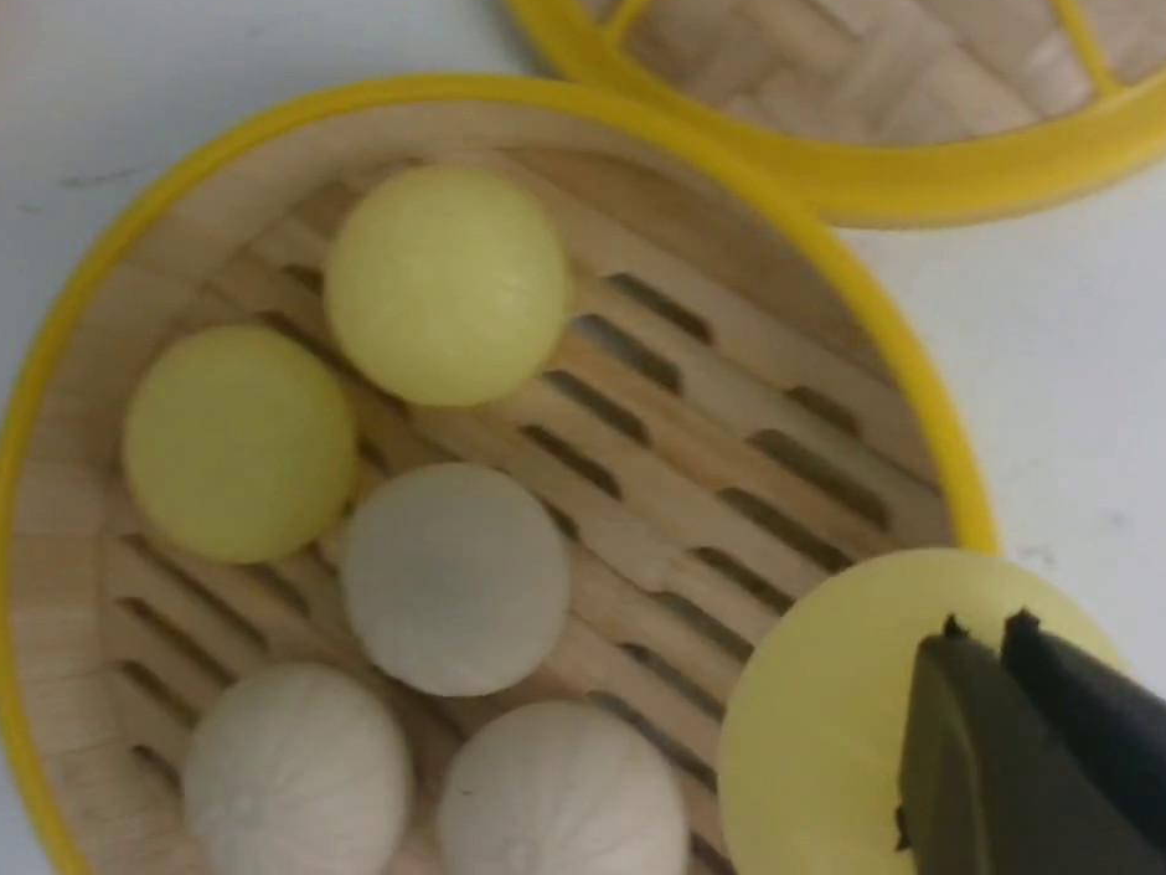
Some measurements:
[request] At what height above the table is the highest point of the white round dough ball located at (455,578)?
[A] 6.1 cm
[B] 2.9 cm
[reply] [A]
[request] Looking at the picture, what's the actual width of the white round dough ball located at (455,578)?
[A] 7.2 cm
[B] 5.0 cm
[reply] [B]
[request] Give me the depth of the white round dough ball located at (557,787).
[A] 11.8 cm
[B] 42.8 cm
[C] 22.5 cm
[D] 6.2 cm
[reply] [C]
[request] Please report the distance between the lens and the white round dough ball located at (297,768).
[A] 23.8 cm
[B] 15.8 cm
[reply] [A]
